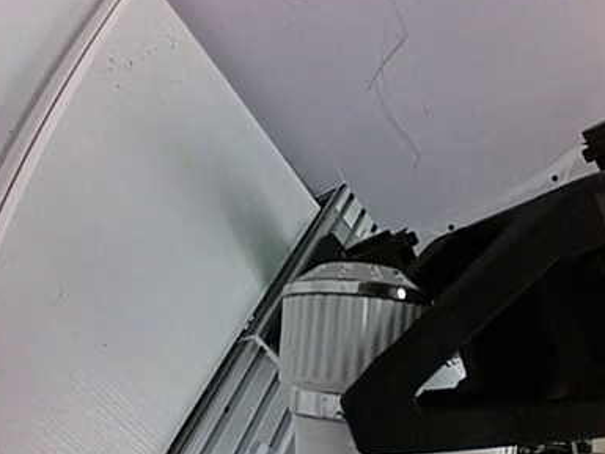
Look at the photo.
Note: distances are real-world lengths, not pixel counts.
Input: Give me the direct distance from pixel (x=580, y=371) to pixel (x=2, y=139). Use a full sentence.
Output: The straight-line distance between pixel (x=580, y=371) and pixel (x=2, y=139) is 43.9 centimeters.
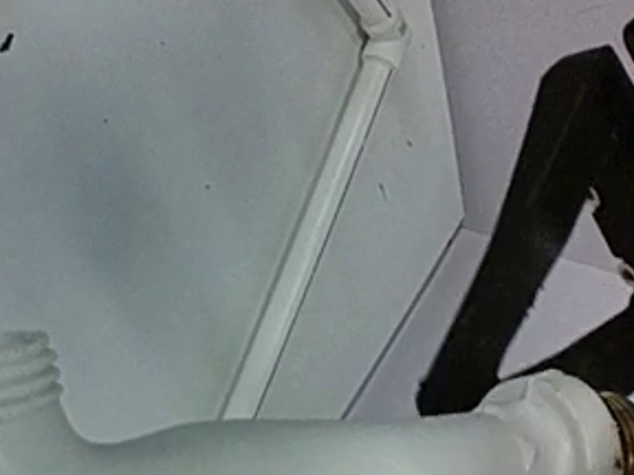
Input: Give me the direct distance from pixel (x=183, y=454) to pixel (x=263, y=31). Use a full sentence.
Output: The straight-line distance between pixel (x=183, y=454) and pixel (x=263, y=31) is 46.6 centimeters.
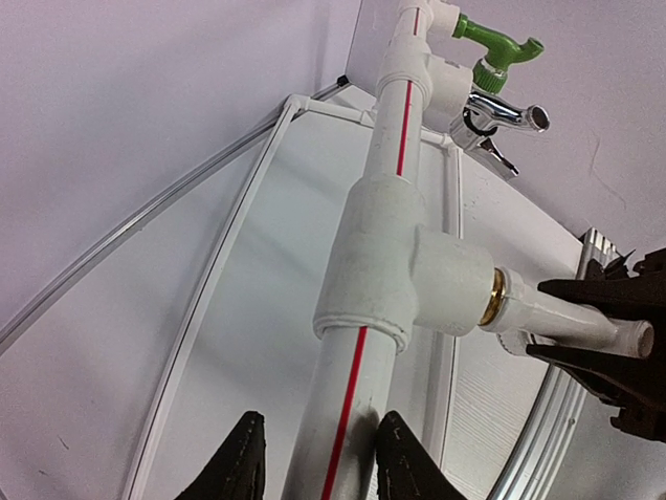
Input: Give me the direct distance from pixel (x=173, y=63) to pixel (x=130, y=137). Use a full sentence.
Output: The straight-line distance between pixel (x=173, y=63) and pixel (x=130, y=137) is 13.3 centimeters.
